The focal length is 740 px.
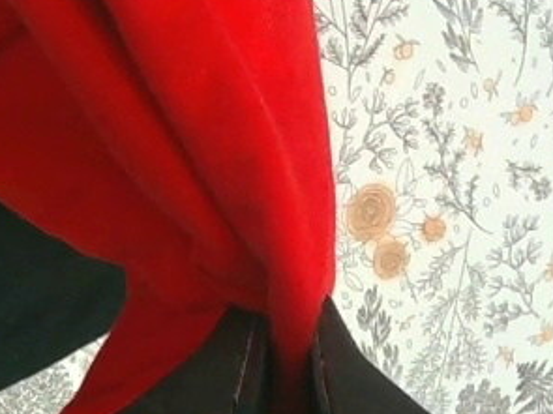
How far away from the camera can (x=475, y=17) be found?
18.97 inches

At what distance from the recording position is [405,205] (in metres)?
0.501

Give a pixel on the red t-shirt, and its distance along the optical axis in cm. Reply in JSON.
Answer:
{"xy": [158, 81], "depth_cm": 11.2}

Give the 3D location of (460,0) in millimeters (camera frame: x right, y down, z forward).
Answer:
(119, -133, 473)

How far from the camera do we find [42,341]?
365 millimetres

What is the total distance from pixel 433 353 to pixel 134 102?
0.474 meters

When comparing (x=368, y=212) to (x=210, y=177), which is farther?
(x=368, y=212)

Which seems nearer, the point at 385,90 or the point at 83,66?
the point at 83,66

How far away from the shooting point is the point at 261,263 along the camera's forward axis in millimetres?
123

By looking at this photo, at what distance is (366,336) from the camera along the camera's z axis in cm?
51.9

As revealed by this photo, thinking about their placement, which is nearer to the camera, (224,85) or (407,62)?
(224,85)

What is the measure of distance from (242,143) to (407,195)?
15.60 inches

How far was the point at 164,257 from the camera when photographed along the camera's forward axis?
13.8cm

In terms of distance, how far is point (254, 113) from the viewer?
114mm

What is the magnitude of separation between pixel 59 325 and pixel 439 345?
0.299m

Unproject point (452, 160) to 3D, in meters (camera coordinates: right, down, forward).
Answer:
(0.122, -0.032, 0.506)

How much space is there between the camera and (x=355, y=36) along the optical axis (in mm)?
450

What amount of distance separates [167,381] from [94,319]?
29.2 centimetres
